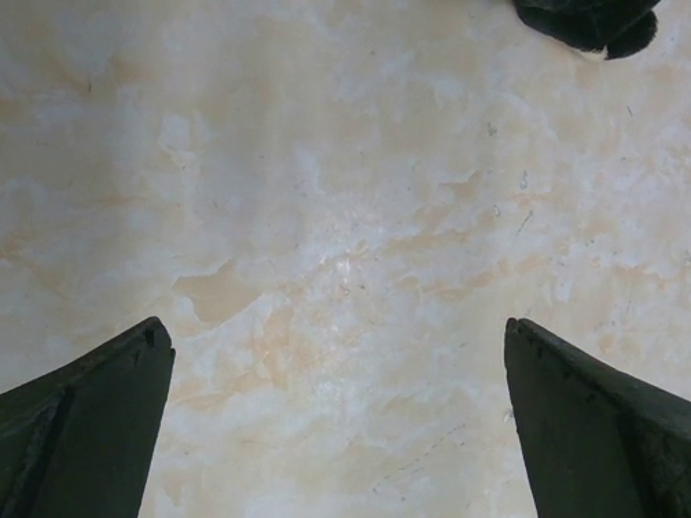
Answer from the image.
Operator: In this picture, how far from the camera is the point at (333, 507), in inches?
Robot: It's roughly 13.1 inches from the lens.
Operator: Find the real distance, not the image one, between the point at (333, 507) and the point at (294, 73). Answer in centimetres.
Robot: approx 23.6 centimetres
